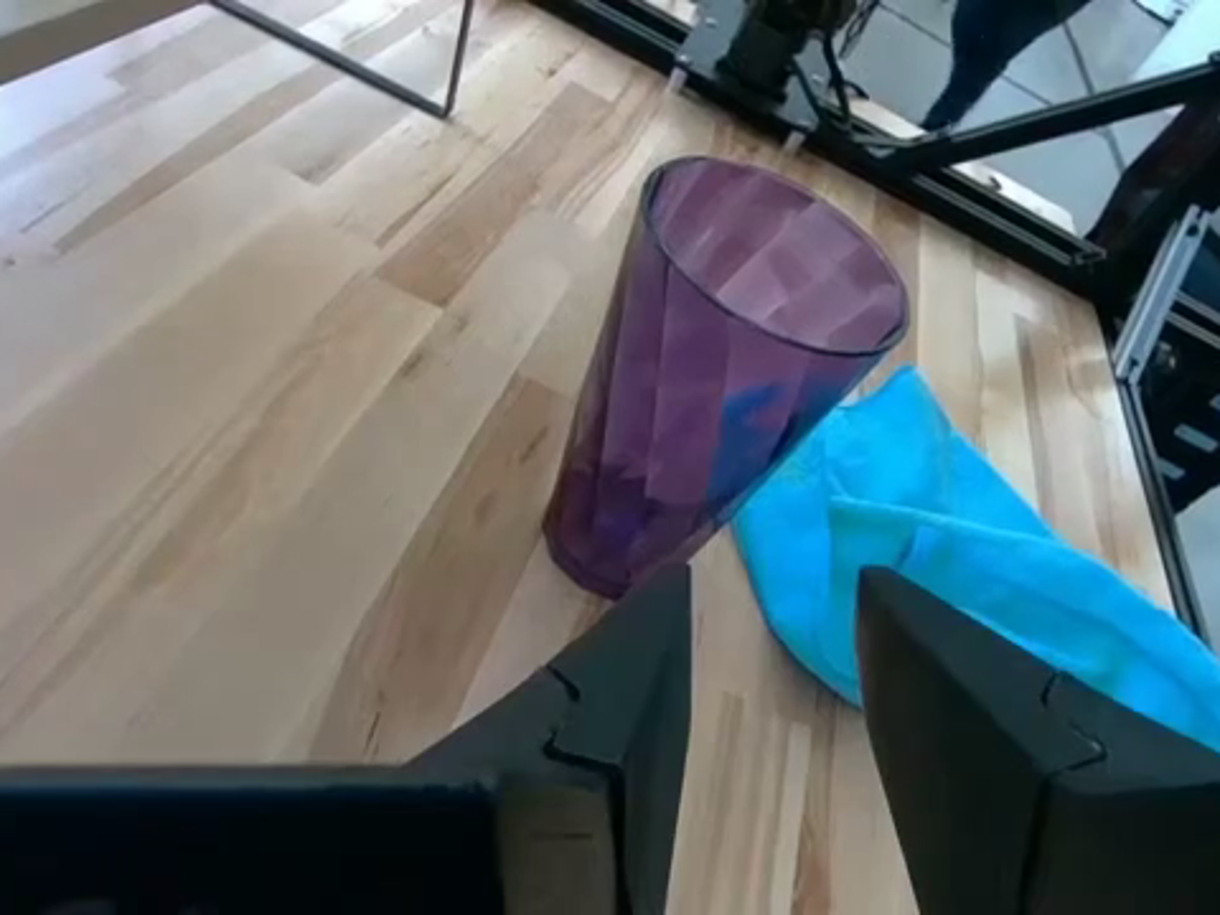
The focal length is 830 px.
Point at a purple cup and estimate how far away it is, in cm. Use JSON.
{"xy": [710, 357], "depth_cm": 23.5}
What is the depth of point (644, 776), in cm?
6.9
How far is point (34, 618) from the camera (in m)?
0.247
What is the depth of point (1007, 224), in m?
0.742
